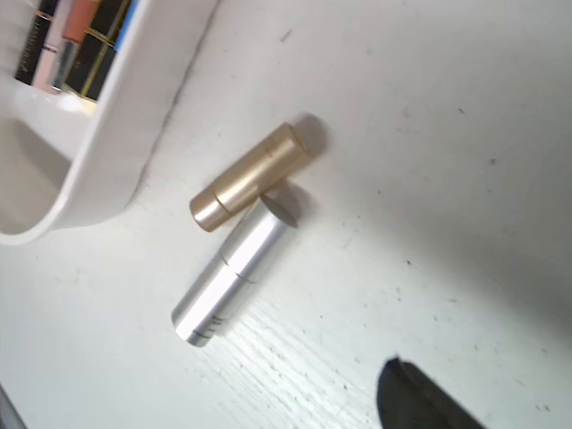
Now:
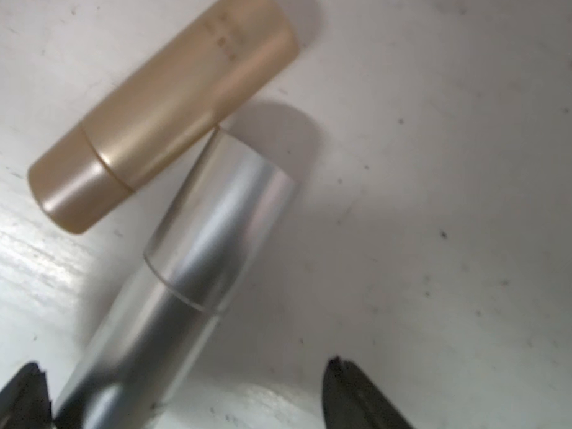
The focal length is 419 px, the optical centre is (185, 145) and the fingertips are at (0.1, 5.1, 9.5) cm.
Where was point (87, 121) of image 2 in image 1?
[214, 182]
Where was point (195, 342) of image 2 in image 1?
[243, 296]
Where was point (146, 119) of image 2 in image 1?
[235, 183]
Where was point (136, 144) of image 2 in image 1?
[232, 195]
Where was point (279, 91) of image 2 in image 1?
[298, 179]
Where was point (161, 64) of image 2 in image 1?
[244, 160]
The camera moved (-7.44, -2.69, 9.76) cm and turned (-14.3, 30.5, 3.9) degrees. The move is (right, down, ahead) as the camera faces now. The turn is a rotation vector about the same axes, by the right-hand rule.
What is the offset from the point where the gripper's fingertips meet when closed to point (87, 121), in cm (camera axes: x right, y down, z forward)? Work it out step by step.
Match in image 1: (214, 182)
Lens distortion: small
With the camera's turn undone = (214, 182) rotated by (14.3, -30.5, -3.9) degrees = (-27, 78)
Shift in x = -27 - 87 = -114 px
Pixels from centre = -27 - 185 = -212 px
Depth = (focal length * move right - pixels from centre * move ahead) / shift = (419 * (-7.44) - (-212) * 9.76) / (-114) = (-3117.36 - (-2069.12)) / (-114) = -1048.24 / (-114) = 9.2 cm
Right of the camera = (x - centre x) * depth / focal length = (87 - 185) * 9.2 / 419 = -2.2 cm
Down from the camera = (y - centre y) * depth / focal length = (121 - 145) * 9.2 / 419 = -0.5 cm
From the fingertips = (right, down, depth) - fingertips = (-2.2, -0.5, 9.2) - (0.1, 5.1, 9.5) = (-2.3, -5.6, -0.3) cm
Between the fingers? no
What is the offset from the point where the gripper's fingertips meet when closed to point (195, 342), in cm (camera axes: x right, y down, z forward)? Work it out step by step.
Match in image 1: (243, 296)
Lens distortion: small
With the camera's turn undone = (243, 296) rotated by (14.3, -30.5, -3.9) degrees = (20, 193)
Shift in x = 20 - 195 = -175 px
Pixels from centre = 20 - 185 = -165 px
Depth = (focal length * move right - pixels from centre * move ahead) / shift = (419 * (-7.44) - (-165) * 9.76) / (-175) = (-3117.36 - (-1610.4)) / (-175) = -1506.96 / (-175) = 8.6 cm
Right of the camera: about 0.2 cm
Down from the camera: about 3.8 cm
From the fingertips = (right, down, depth) - fingertips = (0.2, 3.8, 8.6) - (0.1, 5.1, 9.5) = (0.1, -1.3, -0.9) cm
Between the fingers? maybe
